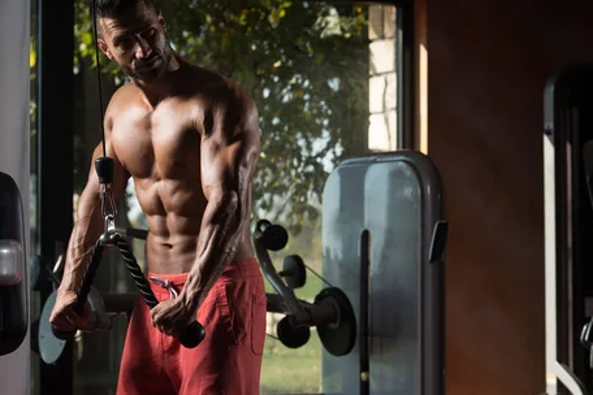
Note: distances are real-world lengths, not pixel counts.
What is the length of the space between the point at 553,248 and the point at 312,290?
1.03 meters

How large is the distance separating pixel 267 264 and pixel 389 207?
1.62 ft

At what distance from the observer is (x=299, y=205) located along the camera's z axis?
16.5 ft

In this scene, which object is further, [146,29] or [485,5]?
[485,5]

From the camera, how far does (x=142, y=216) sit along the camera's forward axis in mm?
4740

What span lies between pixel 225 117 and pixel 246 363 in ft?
2.24

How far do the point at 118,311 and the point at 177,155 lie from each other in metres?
0.73

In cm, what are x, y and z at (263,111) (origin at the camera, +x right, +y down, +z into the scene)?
(-14, -36, 496)

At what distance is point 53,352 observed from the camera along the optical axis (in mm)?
3740

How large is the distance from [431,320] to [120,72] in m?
1.69

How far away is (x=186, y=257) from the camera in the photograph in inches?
132

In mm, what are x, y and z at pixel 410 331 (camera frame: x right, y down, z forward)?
(385, 456, 3998)

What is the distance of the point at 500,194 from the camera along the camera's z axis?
5267mm

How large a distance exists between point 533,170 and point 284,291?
1801 mm

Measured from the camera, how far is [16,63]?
1.17 m

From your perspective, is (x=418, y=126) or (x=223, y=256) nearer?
(x=223, y=256)

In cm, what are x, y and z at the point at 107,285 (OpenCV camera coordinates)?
(-76, 35, 473)

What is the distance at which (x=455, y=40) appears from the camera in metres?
5.19

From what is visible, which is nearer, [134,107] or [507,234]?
[134,107]

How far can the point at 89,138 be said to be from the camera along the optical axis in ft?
15.3

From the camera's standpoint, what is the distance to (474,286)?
205 inches
